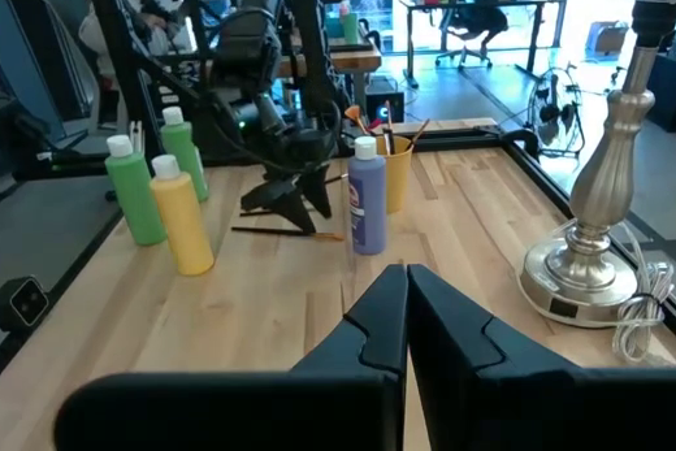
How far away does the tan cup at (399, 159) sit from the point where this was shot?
~63.8 centimeters.

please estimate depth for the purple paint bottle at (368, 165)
~53.1 centimeters.

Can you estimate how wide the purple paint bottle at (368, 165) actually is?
~4.6 centimeters.

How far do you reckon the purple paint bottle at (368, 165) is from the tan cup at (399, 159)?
~11.9 centimeters.

